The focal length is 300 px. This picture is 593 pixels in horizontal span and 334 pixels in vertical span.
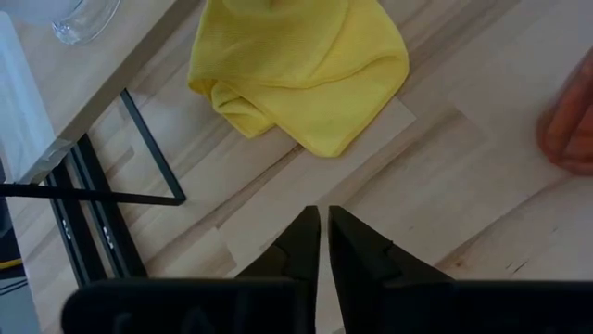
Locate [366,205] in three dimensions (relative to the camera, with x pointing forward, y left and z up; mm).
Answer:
(245, -55, -29)

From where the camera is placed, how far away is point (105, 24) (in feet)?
0.570

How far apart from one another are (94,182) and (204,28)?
0.747 feet

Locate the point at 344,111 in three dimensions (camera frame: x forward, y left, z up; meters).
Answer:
(0.256, -0.039, 0.049)

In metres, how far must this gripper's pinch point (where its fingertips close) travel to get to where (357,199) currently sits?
0.144

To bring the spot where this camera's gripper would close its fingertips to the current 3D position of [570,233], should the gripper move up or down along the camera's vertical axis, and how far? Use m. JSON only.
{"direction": "down", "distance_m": 0.022}

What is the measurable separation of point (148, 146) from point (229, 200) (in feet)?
0.442

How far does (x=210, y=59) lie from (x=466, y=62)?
0.225 meters

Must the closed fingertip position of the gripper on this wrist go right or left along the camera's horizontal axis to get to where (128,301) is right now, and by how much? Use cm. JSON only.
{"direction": "left", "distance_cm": 3.0}

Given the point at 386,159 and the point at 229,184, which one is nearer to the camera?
the point at 386,159

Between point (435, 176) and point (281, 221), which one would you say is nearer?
point (435, 176)

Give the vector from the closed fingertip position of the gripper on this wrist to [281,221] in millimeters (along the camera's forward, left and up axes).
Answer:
(163, 26, -27)

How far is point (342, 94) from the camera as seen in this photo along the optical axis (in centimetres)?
26.0

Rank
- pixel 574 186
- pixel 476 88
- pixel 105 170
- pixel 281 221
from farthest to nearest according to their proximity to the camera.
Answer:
pixel 105 170
pixel 281 221
pixel 476 88
pixel 574 186

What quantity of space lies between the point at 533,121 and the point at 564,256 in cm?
9.2

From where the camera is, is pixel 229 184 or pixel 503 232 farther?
pixel 229 184

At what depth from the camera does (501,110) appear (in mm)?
217

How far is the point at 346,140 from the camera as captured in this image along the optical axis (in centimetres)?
25.0

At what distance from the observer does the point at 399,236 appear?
0.760ft

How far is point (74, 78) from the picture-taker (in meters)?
0.178

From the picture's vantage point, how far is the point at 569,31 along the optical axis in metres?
0.208

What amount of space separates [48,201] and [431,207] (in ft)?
1.584

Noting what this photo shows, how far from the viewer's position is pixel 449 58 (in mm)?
236

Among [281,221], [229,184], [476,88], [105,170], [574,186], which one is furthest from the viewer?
[105,170]

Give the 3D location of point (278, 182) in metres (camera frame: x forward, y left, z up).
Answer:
(0.279, 0.019, -0.012)

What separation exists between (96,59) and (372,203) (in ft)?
0.692

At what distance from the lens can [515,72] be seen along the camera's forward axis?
8.55 inches
